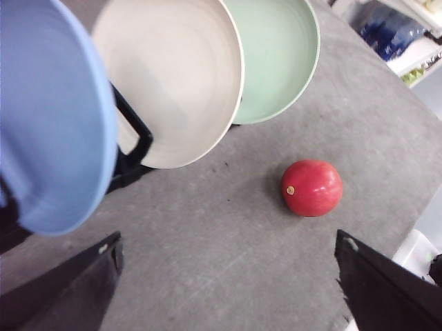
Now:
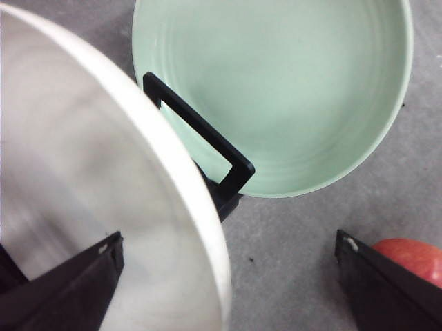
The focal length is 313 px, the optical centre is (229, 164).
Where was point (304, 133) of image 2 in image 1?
[267, 90]
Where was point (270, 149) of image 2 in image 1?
[248, 98]
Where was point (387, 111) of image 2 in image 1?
[308, 75]
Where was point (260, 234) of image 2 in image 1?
[233, 153]
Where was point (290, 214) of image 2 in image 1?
[251, 148]
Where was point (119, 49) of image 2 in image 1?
hidden
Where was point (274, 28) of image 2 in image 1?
[260, 36]
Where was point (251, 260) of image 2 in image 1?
[226, 164]
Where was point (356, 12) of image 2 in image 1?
[298, 31]
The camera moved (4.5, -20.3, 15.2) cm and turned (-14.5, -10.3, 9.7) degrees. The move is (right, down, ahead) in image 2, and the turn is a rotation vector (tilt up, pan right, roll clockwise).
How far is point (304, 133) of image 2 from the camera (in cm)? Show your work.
Match in image 1: (267, 90)
Lens distortion: small
Without the rotation = (267, 90) rotated by (14.5, 10.3, -9.7) degrees = (311, -17)
Parallax in y = -17 − 133 = -150 px
Pixels from centre = -17 − 164 = -181 px
Depth = (focal length × move down − pixels from centre × move ahead) / parallax = (313 × (-20.3) − (-181) × 15.2) / (-150) = (-6353.9 − (-2751.2)) / (-150) = -3602.7 / (-150) = 24.0 cm
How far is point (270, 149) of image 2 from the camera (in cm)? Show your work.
Match in image 1: (248, 98)
Lens distortion: small
Without the rotation = (248, 98) rotated by (14.5, 10.3, -9.7) degrees = (290, -2)
Parallax in y = -2 − 149 = -151 px
Pixels from centre = -2 − 164 = -166 px
Depth = (focal length × move down − pixels from centre × move ahead) / parallax = (313 × (-20.3) − (-166) × 15.2) / (-151) = (-6353.9 − (-2523.2)) / (-151) = -3830.7 / (-151) = 25.4 cm
